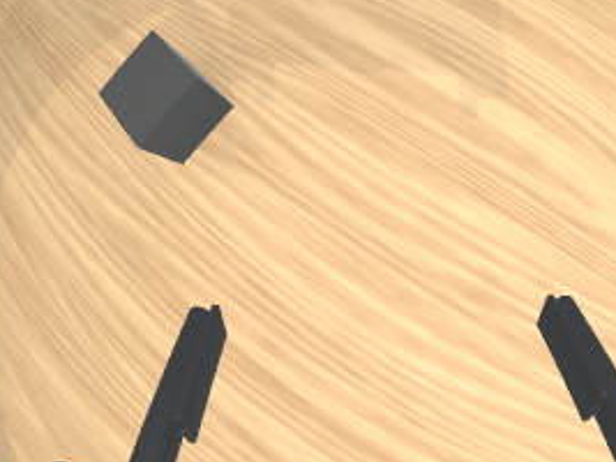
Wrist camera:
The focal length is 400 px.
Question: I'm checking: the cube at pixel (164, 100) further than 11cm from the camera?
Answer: Yes.

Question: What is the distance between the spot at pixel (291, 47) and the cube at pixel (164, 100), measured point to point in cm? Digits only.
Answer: 7.6

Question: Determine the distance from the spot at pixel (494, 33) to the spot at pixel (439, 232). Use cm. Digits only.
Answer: 10.9

